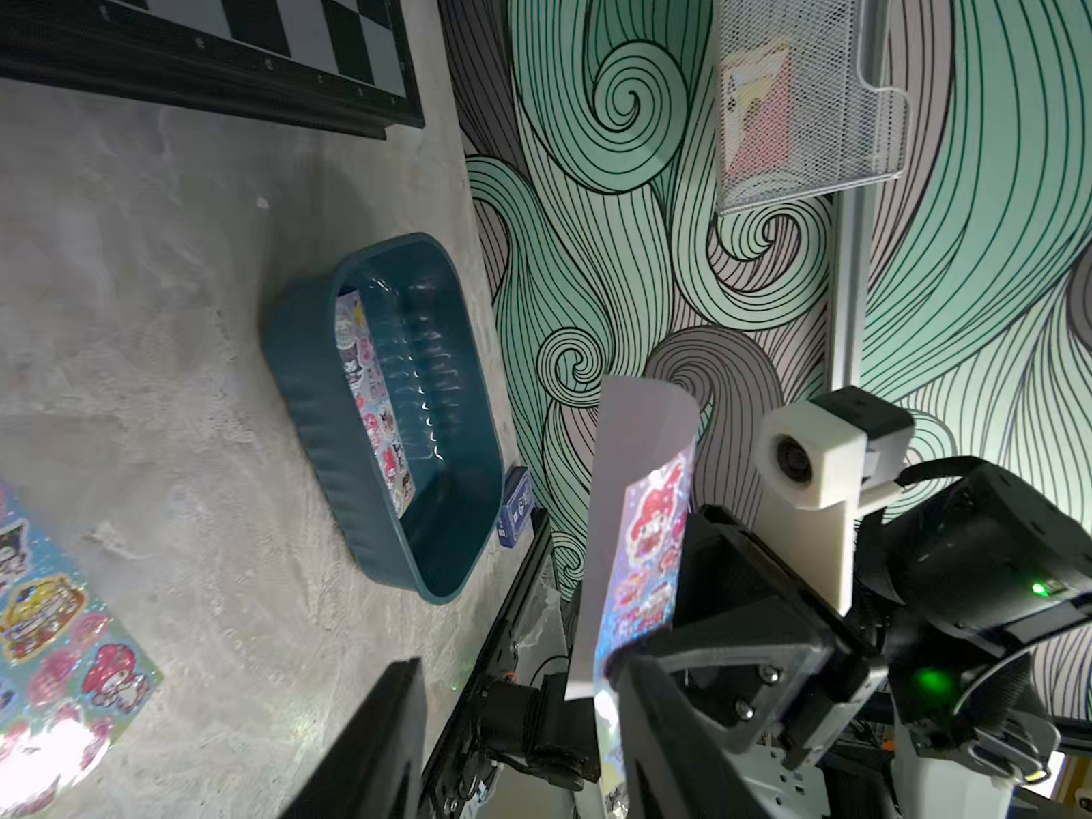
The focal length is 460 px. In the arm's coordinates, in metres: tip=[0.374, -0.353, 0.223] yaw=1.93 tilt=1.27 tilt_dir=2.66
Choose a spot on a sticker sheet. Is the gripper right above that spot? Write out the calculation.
Sticker sheet: at (16, 678)
Going straight down, the gripper lands at: (11, 611)
Gap right in the picture ≈ 0.005 m
Gap up in the picture ≈ -0.022 m
Picture right, in the arm's axes = (cos(yaw), sin(yaw)) = (cos(1.93), sin(1.93)) = (-0.352, 0.936)
Picture up, in the arm's axes = (-sin(yaw), cos(yaw)) = (-0.936, -0.352)
Move = gap right * picture right + gap up * picture up = 0.005 * (-0.352, 0.936) + (-0.022) * (-0.936, -0.352) = (0.019, 0.012) m
Goal = tip + move = (0.374, -0.353) + (0.019, 0.012) = (0.393, -0.341) m
Length of the move = sqrt(0.019^2 + 0.012^2) = 0.022 m
Lined up (within 0.02 m)? 0.022 >= 0.02, so no
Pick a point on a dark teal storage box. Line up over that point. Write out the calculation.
Dark teal storage box: at (448, 524)
Going straight down, the gripper lands at: (11, 611)
Gap right in the picture ≈ 0.260 m
Gap up in the picture ≈ 0.030 m
Picture right, in the arm's axes = (cos(yaw), sin(yaw)) = (cos(1.93), sin(1.93)) = (-0.352, 0.936)
Picture up, in the arm's axes = (-sin(yaw), cos(yaw)) = (-0.936, -0.352)
Move = gap right * picture right + gap up * picture up = 0.260 * (-0.352, 0.936) + 0.030 * (-0.936, -0.352) = (-0.120, 0.233) m
Goal = tip + move = (0.374, -0.353) + (-0.120, 0.233) = (0.254, -0.120) m
Length of the move = sqrt((-0.120)^2 + 0.233^2) = 0.262 m
Already lined up (within 0.02 m)? 0.262 >= 0.02, so no
